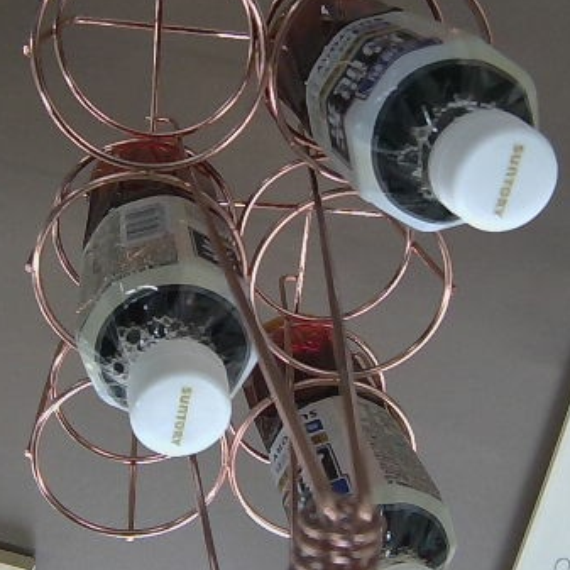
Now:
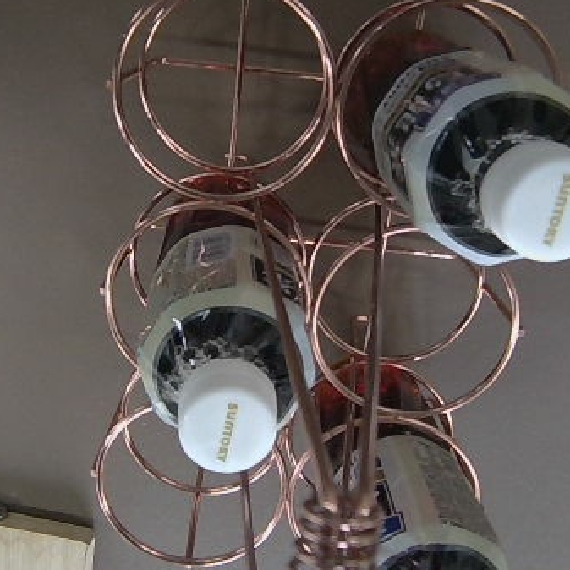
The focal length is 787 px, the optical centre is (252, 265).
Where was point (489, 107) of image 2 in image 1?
moved
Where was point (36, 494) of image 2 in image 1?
out of view
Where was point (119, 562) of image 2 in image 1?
out of view
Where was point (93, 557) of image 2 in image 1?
out of view
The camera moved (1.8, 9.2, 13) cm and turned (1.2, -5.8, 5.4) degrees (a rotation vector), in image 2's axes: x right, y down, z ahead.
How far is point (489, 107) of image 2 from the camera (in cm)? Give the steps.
In image 1: it moved, so can't triangulate
Depth by eye ≈ 26.9 cm
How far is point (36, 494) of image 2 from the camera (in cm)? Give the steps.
In image 1: out of view, so can't triangulate
Depth by eye ≈ 52.4 cm
